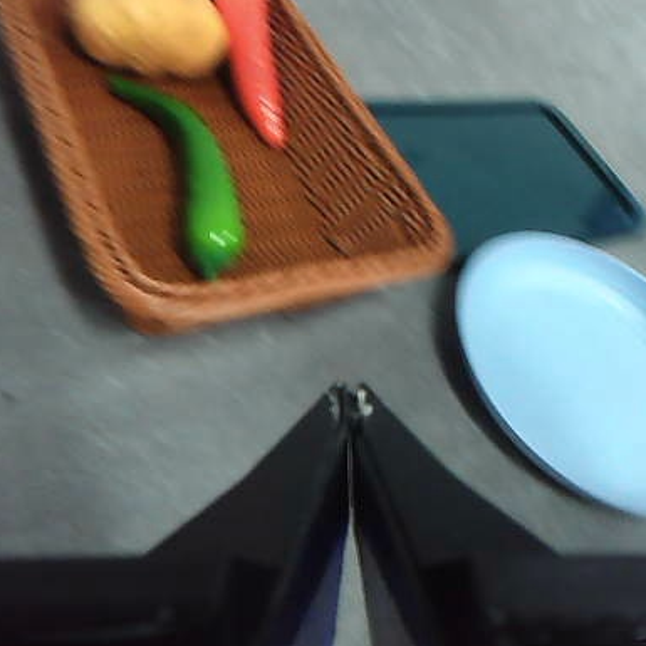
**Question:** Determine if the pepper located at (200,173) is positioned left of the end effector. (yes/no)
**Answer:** Yes

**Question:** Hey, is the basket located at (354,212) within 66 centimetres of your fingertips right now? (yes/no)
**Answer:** Yes

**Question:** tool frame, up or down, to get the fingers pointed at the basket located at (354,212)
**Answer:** Down

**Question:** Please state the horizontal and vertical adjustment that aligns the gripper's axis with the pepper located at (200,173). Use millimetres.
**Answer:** Left: 80 millimetres and down: 30 millimetres

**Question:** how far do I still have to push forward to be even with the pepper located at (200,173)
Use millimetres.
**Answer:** 283 millimetres

